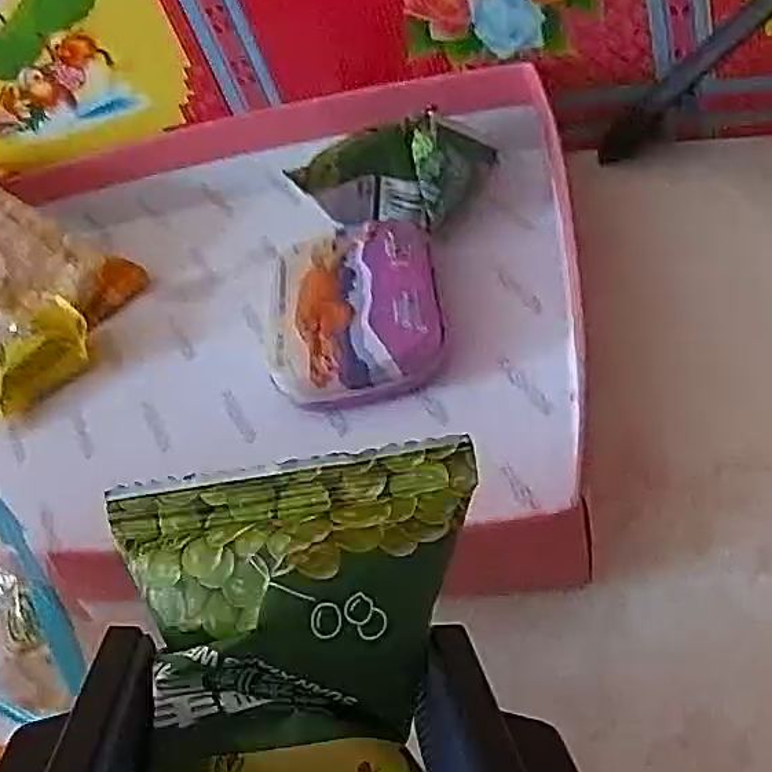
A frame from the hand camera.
A hand sweeping in sideways from the left side of the frame would come level with which one first, the green packet at (292, 585) or the green snack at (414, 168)?
A) the green snack
B) the green packet
B

Which has less clearance from the photo's bottom edge, the green packet at (292, 585) or the green snack?
A) the green snack
B) the green packet
B

With the origin at the green packet at (292, 585) and x increasing to the left in the image, is the green snack's x coordinate positive or negative?
A) negative
B) positive
A

Which would a tape measure from the camera show a bigger reading for, the green packet at (292, 585) or the green snack?
A) the green snack
B) the green packet
A

Taking the top-left corner as the origin, which would have the minimum y pixel coordinate, the green snack or the green packet at (292, 585)?
A) the green packet
B) the green snack
B

